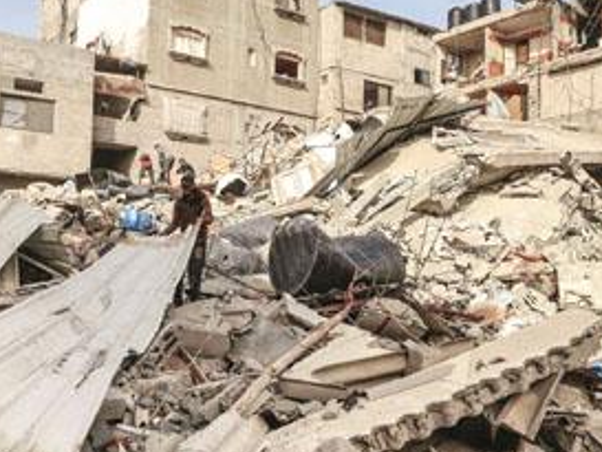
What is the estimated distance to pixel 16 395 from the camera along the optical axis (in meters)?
3.74

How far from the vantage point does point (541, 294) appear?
9536 mm

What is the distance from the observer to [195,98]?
23861mm

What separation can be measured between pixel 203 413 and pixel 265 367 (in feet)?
2.79

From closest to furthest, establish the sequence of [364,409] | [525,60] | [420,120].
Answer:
[364,409] < [420,120] < [525,60]

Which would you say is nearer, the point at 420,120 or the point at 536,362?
the point at 536,362

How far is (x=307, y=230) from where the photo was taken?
23.0 ft

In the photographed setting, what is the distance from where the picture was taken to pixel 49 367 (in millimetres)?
4183

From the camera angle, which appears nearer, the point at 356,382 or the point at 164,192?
the point at 356,382

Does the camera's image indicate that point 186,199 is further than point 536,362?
Yes

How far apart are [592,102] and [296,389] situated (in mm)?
23518

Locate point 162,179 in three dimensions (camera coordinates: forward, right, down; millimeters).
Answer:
(20654, -4343, -1434)

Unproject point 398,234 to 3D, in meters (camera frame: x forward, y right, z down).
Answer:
(11.46, 1.50, 0.15)

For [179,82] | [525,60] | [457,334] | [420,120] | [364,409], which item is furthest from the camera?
[525,60]

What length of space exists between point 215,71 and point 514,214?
1518 centimetres

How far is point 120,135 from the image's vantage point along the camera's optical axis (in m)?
22.3

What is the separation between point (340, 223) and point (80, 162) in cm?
1176

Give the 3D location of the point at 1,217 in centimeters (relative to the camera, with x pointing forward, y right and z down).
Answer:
(773, -359, -11)

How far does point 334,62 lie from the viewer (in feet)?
93.9

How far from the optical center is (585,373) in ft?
20.3

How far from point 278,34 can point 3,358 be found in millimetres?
23614

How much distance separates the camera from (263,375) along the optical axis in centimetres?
477

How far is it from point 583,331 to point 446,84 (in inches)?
1070
